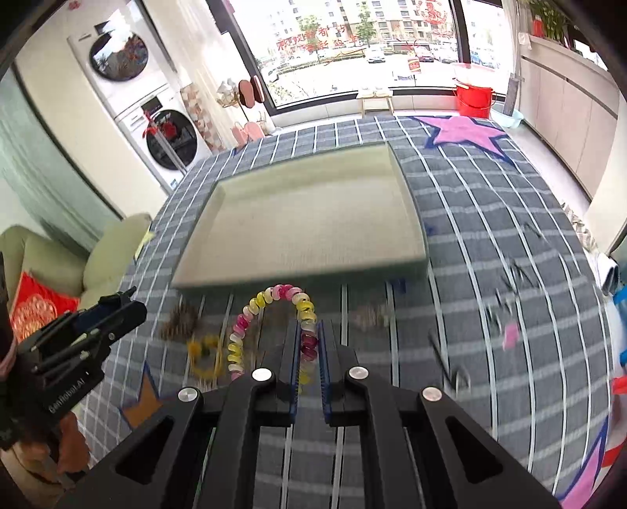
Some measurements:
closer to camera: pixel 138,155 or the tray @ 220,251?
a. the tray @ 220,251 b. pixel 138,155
a
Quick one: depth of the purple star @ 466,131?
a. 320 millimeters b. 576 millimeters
a
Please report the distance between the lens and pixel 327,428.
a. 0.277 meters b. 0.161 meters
b
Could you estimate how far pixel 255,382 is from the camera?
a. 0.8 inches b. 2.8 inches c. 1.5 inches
b
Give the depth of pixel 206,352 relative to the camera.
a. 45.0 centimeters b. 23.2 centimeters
b
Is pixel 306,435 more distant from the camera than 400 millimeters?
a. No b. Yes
a
